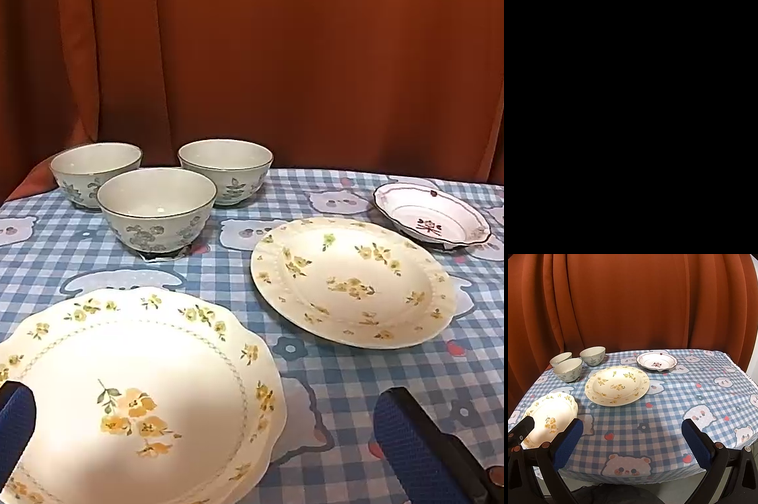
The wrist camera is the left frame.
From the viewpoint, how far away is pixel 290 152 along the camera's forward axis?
2.209 ft

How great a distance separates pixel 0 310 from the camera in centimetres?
34.2

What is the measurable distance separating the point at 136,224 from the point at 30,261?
152mm

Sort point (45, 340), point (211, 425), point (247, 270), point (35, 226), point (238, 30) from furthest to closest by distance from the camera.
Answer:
point (238, 30) → point (35, 226) → point (247, 270) → point (45, 340) → point (211, 425)

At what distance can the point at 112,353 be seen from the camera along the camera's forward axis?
305mm

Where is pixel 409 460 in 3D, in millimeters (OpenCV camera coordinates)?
(41, 51, 87)

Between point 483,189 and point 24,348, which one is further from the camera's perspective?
point 483,189

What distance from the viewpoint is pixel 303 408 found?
290 millimetres

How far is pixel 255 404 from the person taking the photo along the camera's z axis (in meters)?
0.262

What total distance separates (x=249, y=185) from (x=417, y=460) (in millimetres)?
451

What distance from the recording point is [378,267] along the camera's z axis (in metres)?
0.436

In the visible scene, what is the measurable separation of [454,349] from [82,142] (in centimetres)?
57.5

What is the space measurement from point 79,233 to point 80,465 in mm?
317

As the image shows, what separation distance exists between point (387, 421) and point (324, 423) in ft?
0.638

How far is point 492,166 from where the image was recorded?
2.353 feet

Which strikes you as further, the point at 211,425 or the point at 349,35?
the point at 349,35

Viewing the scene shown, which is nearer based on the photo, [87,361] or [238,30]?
[87,361]

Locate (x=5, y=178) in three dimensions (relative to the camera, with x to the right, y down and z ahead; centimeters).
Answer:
(-41.5, -13.0, 59.3)

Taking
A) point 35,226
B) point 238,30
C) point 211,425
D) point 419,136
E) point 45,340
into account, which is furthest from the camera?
point 419,136

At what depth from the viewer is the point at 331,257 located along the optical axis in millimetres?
446

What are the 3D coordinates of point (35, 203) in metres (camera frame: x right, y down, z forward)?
(-0.317, -0.075, 0.535)

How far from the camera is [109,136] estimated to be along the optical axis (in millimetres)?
600

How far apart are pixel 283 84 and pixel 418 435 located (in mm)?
598
